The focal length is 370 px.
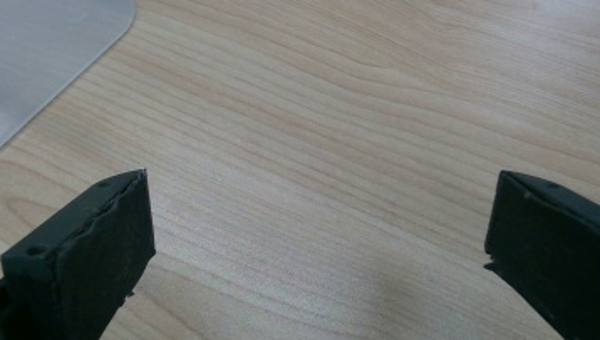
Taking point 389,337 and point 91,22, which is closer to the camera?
point 389,337

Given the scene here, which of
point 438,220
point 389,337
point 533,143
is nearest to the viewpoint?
point 389,337

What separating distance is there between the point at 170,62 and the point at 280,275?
0.105 meters

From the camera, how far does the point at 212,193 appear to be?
0.435ft

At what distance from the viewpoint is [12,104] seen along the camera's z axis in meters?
0.138

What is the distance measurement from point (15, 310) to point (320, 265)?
87 mm

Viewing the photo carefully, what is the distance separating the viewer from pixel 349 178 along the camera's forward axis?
0.142m

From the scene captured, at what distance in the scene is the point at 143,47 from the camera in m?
0.163

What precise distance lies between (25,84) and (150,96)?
50 millimetres

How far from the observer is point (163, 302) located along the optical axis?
11.3 centimetres

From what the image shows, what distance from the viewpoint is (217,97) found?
0.154 m

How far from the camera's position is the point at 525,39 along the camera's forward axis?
196mm

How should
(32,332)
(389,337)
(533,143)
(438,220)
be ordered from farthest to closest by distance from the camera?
(533,143) → (438,220) → (389,337) → (32,332)

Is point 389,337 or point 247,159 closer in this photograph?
point 389,337

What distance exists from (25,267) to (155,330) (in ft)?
0.212

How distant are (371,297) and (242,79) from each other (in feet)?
0.338

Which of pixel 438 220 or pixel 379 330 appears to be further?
pixel 438 220

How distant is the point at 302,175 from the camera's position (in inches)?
5.54

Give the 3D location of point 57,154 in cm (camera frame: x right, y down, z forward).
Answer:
(-9.1, -0.6, 13.2)

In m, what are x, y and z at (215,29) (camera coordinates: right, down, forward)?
(-0.041, -0.069, 0.174)

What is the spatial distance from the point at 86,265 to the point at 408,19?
189 millimetres

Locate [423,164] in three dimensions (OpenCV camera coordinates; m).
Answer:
(0.050, -0.002, 0.150)

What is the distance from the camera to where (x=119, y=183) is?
0.077m
